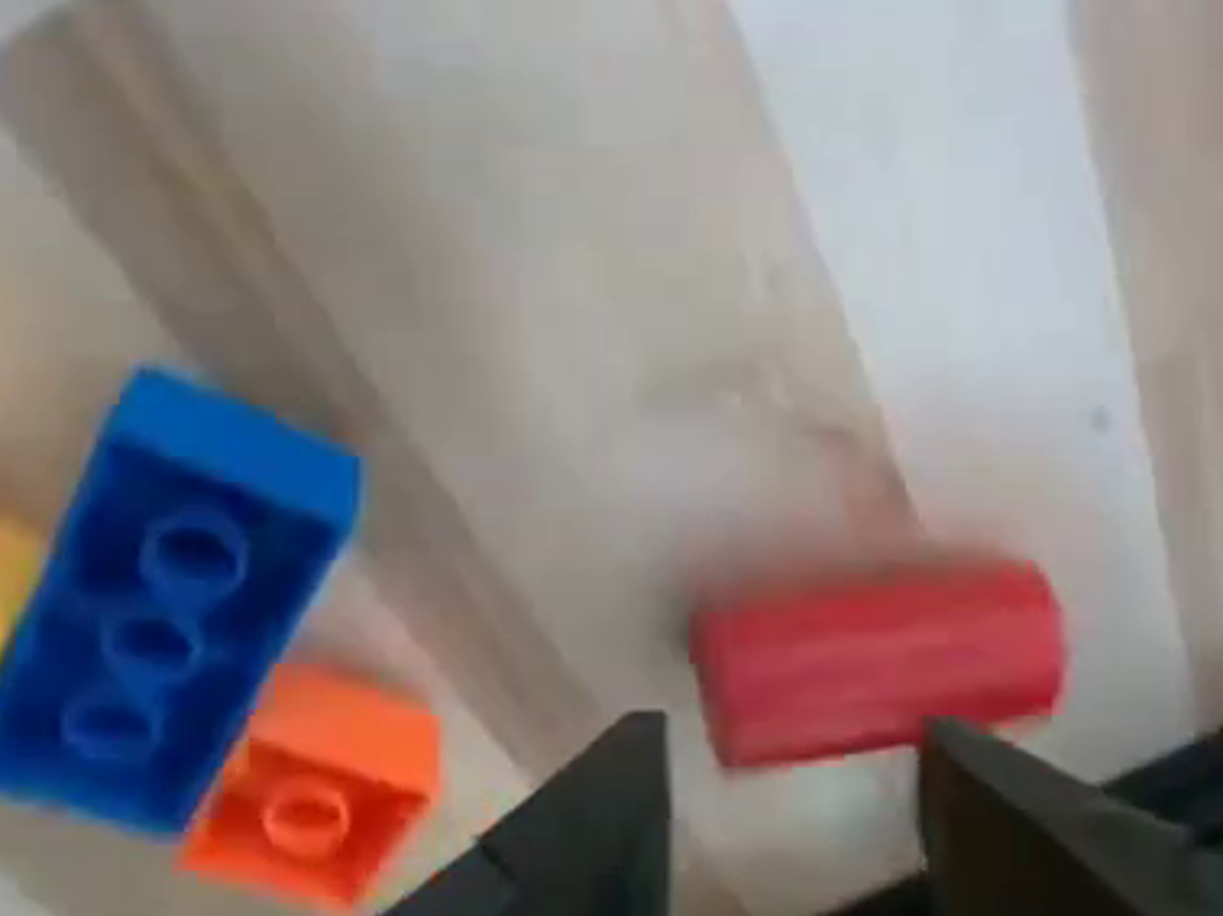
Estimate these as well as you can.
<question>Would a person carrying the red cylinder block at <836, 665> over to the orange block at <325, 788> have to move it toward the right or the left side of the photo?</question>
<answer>left</answer>
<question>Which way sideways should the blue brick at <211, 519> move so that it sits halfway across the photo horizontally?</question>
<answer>right</answer>
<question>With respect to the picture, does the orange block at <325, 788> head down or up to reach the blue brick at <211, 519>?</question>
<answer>up</answer>
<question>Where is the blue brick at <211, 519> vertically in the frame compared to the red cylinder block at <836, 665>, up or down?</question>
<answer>up</answer>
